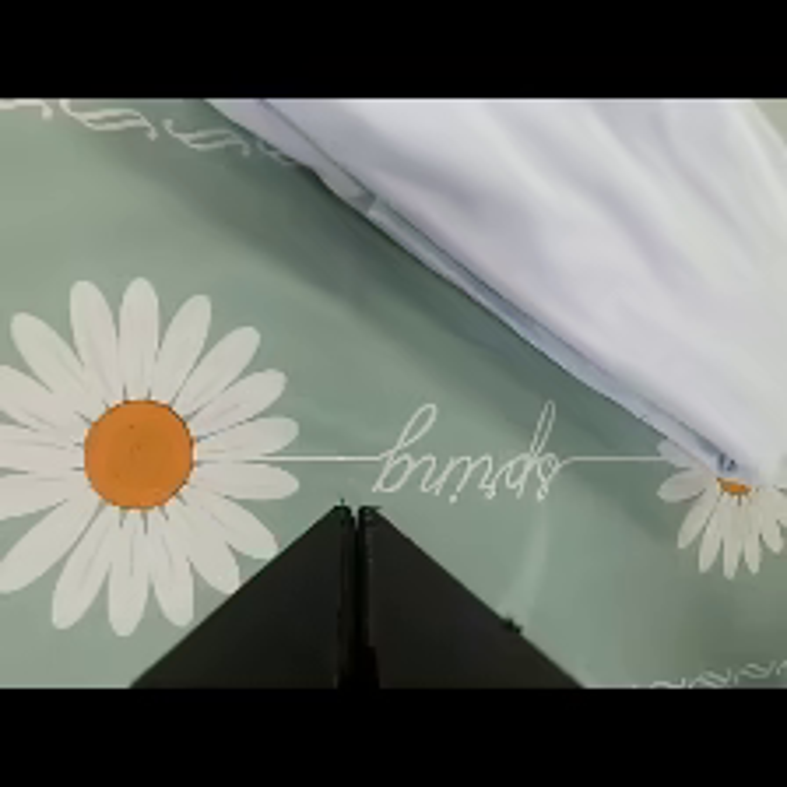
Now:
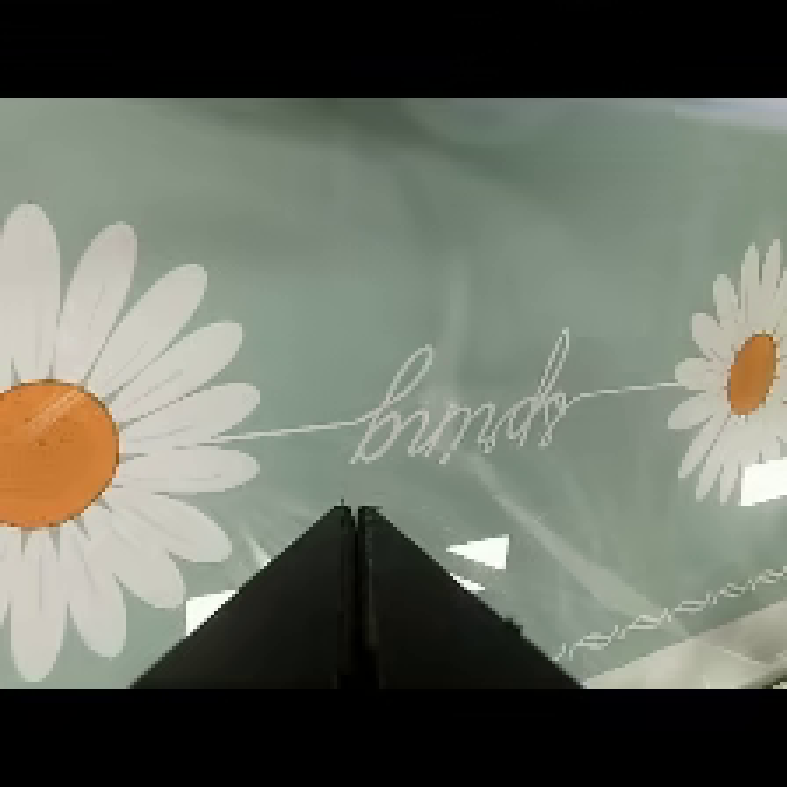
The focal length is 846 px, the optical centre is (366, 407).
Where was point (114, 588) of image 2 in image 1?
[186, 568]
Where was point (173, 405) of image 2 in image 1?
[234, 428]
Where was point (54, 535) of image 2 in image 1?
[144, 517]
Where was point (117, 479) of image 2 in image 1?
[191, 480]
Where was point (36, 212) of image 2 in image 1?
[146, 284]
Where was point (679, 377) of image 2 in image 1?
[663, 453]
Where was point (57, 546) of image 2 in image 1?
[146, 527]
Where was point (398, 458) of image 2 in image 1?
[413, 493]
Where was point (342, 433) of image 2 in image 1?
[364, 466]
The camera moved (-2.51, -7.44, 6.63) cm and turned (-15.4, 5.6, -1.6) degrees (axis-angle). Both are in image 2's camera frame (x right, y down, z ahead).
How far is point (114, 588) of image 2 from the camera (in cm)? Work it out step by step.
Match in image 1: (186, 568)
Lens distortion: small
With the camera's turn undone = (186, 568) rotated by (15.4, -5.6, 1.6) degrees = (99, 333)
Shift in y = 333 - 588 = -255 px
Pixels from centre = 333 - 407 = -74 px
Depth = (focal length * move down - pixels from centre * move ahead) / shift = (846 * (-7.44) - (-74) * 6.63) / (-255) = (-6294.24 - (-490.62)) / (-255) = -5803.62 / (-255) = 22.8 cm
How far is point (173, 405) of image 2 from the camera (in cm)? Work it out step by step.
Match in image 1: (234, 428)
Lens distortion: small
With the camera's turn undone = (234, 428) rotated by (15.4, -5.6, 1.6) degrees = (144, 189)
Shift in y = 189 - 405 = -216 px
Pixels from centre = 189 - 407 = -218 px
Depth = (focal length * move down - pixels from centre * move ahead) / shift = (846 * (-7.44) - (-218) * 6.63) / (-216) = (-6294.24 - (-1445.34)) / (-216) = -4848.9 / (-216) = 22.4 cm
